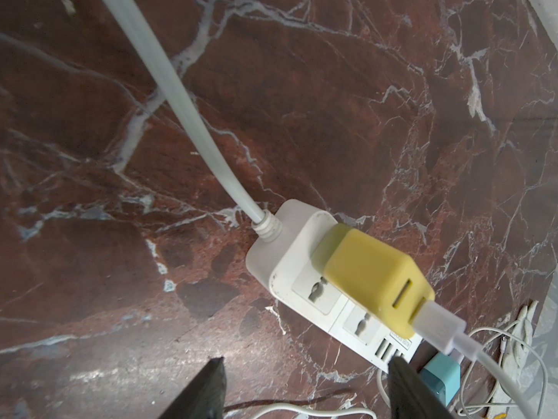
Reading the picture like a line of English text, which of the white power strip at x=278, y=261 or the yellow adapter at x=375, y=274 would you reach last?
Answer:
the yellow adapter
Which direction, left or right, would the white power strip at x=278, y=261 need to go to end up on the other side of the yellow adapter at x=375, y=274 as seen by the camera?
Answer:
right
